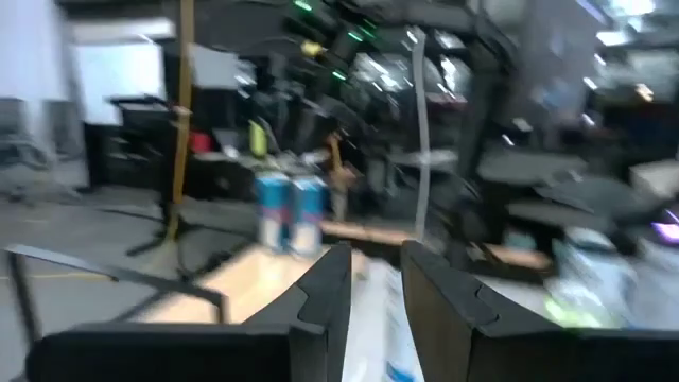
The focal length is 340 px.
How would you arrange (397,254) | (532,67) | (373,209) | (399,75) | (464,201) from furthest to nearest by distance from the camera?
1. (373,209)
2. (399,75)
3. (532,67)
4. (397,254)
5. (464,201)

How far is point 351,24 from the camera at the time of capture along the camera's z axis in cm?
49.1

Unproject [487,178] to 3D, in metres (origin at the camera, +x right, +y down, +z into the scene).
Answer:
(0.393, -0.042, 0.928)

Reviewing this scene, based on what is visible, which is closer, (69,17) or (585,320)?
(585,320)

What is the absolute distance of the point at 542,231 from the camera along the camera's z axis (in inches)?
33.15

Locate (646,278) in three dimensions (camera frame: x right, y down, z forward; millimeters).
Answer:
(362, 100, 404)

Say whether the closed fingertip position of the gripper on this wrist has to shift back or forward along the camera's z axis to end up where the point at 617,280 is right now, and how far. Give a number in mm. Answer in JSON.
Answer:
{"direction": "forward", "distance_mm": 244}

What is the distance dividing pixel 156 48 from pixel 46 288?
2.336 metres

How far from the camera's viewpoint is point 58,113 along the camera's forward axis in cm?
358.2

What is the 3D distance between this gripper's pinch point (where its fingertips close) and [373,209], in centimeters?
336.4

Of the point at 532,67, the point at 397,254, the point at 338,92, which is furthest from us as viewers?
the point at 532,67

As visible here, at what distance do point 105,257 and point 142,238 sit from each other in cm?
38.9

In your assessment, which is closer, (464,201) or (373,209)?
(464,201)

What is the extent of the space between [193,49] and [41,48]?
1.745 m

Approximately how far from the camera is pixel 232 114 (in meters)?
3.390

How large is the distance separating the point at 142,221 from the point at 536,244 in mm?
3428

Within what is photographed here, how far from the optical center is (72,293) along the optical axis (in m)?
2.046

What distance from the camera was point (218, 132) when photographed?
2581 mm

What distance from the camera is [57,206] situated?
3.600 m

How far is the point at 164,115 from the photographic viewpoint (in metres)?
2.133

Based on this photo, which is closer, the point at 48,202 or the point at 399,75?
the point at 399,75

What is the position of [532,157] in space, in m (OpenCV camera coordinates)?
(0.718, -0.140, 1.293)

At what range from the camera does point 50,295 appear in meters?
2.011

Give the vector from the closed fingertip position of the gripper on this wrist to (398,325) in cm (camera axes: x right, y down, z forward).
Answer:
(4.3, 10.5, 21.6)

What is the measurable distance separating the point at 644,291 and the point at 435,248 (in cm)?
35.5

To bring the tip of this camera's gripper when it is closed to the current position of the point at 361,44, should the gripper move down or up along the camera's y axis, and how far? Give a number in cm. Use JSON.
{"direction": "up", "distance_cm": 23.8}
